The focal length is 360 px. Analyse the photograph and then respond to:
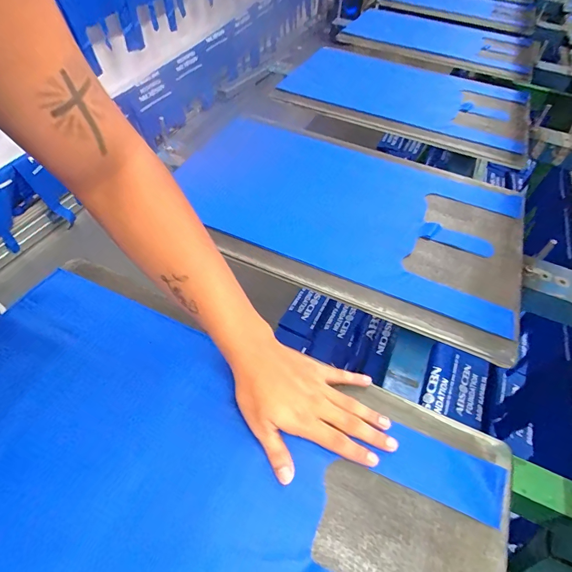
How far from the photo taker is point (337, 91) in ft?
4.083

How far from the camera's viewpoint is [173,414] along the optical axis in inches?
15.75

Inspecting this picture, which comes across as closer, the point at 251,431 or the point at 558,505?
the point at 251,431

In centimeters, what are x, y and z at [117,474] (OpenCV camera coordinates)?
(-16.9, 18.9, 36.4)

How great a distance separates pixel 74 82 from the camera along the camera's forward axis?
264mm

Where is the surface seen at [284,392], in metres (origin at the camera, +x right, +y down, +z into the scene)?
(-0.001, 0.108, 0.371)

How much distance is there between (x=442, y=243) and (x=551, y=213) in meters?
1.026

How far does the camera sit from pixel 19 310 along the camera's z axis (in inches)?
18.23

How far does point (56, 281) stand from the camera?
1.615 feet

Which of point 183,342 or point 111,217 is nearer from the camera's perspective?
point 111,217

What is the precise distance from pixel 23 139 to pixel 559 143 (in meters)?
1.033

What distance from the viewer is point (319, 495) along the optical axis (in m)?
0.353

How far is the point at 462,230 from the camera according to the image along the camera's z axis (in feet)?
2.013

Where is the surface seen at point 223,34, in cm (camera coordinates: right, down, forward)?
(-36.1, -145.6, 210.9)

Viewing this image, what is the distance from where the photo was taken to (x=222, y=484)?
35.3 centimetres

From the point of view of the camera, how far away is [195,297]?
0.366m

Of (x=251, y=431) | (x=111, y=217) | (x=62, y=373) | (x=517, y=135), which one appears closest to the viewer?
(x=111, y=217)

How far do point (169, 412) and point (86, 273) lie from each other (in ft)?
0.782

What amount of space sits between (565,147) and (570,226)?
591 millimetres

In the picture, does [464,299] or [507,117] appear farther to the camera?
[507,117]

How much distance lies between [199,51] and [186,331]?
212.2 centimetres

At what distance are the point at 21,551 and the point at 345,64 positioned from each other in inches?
50.64

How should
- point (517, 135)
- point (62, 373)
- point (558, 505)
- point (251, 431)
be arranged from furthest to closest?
1. point (517, 135)
2. point (558, 505)
3. point (62, 373)
4. point (251, 431)
